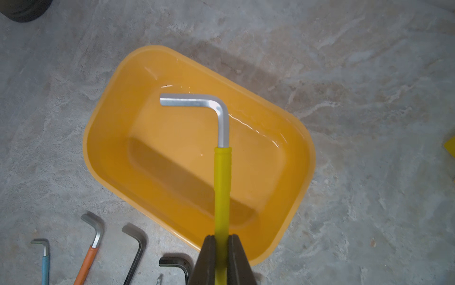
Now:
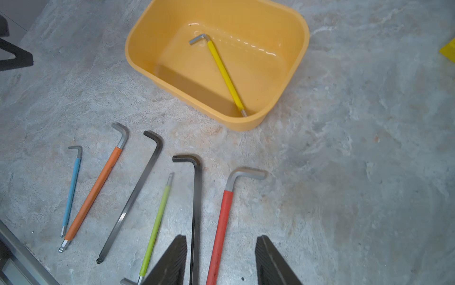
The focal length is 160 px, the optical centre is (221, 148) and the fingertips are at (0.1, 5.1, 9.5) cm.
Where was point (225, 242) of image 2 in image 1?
out of view
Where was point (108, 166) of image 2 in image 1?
[85, 268]
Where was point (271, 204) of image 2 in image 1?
out of view
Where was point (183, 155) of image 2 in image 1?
[171, 259]
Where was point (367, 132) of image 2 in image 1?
[364, 235]
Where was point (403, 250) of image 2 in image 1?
out of view
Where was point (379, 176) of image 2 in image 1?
[372, 282]
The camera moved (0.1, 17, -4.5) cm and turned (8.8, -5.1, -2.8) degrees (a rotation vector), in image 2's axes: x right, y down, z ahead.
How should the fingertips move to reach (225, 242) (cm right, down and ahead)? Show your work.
Same point in image 1: out of view, so can't triangulate
Estimated depth ≈ 22.6 cm
Right of the camera ≈ 0.6 cm
Down from the camera ≈ 12.3 cm
From the fingertips = (right, down, depth) − fingertips = (0.6, 12.3, 22.6) − (0.1, 5.1, 9.5) = (0.5, 7.2, 13.1) cm
Between the fingers? no
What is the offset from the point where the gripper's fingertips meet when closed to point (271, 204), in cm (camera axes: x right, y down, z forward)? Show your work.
Same point in image 1: out of view, so can't triangulate
Estimated depth ≈ 22.6 cm
Right of the camera ≈ 7.0 cm
Down from the camera ≈ 7.3 cm
From the fingertips = (right, down, depth) − fingertips = (7.0, 7.3, 22.6) − (0.1, 5.1, 9.5) = (6.9, 2.2, 13.1) cm
Between the fingers? no
